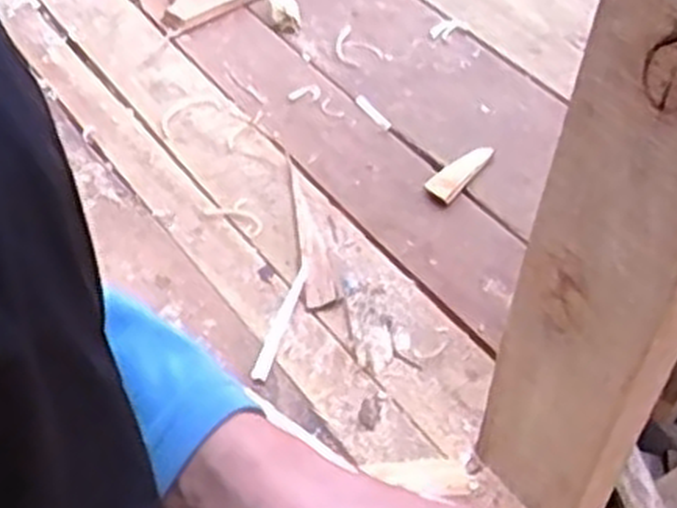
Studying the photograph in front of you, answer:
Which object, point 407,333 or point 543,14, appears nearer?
point 407,333

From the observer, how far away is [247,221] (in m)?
0.84

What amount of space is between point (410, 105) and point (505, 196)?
17.0 centimetres

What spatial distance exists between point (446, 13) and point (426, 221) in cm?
41.7

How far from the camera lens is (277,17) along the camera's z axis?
1104 mm

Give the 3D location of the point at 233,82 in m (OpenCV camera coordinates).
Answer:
(-0.112, -0.185, 1.006)

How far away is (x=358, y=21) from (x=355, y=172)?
318 mm

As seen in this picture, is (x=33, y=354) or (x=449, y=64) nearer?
(x=33, y=354)

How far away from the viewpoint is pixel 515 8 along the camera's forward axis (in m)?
1.17

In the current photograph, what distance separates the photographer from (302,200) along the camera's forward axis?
0.87 metres

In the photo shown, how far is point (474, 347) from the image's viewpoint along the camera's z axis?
0.74 meters

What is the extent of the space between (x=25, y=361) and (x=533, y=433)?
0.46 meters

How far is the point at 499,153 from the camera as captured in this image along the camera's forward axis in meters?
0.94

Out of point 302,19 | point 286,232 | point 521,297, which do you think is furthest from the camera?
point 302,19

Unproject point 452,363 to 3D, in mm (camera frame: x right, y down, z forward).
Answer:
(89, 85, 723)

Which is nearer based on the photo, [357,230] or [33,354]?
[33,354]

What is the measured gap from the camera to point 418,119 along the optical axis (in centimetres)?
97.5

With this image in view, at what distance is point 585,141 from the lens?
1.479 ft

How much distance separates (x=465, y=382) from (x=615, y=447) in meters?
0.17

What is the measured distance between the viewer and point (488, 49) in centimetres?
108.8

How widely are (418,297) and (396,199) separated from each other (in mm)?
122

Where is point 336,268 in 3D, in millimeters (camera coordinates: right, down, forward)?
(-1, 12, 797)

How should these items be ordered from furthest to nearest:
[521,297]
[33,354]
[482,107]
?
[482,107], [521,297], [33,354]
